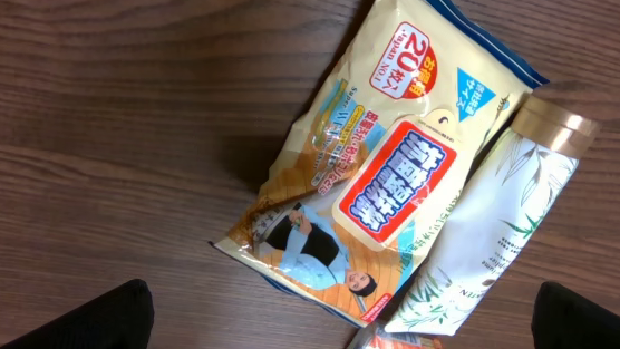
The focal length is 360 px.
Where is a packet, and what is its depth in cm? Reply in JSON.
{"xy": [426, 85], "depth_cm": 20.4}
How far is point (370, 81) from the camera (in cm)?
20.6
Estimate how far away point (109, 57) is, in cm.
22.2
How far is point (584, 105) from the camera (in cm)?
26.4
